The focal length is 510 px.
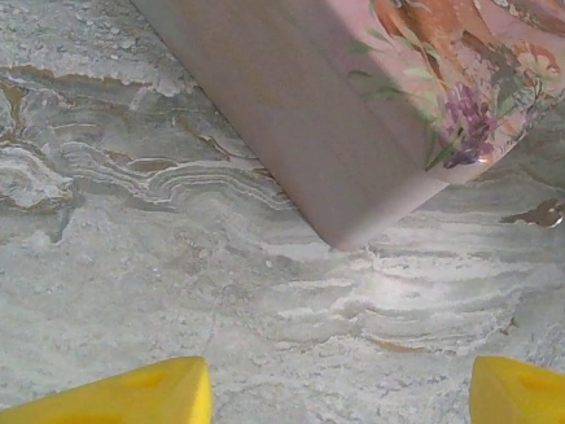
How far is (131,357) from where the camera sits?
0.556ft

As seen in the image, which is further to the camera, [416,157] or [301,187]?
[301,187]

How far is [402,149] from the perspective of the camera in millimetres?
143

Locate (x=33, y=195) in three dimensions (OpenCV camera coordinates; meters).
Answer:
(-0.083, -0.006, 0.179)

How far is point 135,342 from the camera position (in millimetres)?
171

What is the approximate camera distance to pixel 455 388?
0.655 feet

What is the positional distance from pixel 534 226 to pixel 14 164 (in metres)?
0.23

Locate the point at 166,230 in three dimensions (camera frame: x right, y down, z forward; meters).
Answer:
(-0.041, 0.006, 0.188)

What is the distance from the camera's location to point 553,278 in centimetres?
23.8

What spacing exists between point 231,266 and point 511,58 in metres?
0.12

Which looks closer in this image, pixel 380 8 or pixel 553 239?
pixel 380 8

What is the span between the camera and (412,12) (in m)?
0.15

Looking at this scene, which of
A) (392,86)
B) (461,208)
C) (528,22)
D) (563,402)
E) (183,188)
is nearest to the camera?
(563,402)

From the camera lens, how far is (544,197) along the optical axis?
25.6 cm

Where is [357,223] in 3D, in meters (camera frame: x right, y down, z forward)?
(0.027, 0.004, 0.180)

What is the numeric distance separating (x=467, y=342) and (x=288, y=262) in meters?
0.08

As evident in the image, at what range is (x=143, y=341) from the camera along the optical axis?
172 mm

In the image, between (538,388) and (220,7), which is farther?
(220,7)

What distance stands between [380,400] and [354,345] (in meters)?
0.02

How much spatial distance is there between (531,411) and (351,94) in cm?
10.0

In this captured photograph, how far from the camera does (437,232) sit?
22.6 cm

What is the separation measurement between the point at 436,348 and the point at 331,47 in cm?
12.9

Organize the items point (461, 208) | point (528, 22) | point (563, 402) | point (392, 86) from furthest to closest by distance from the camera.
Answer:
point (461, 208) > point (528, 22) > point (392, 86) > point (563, 402)
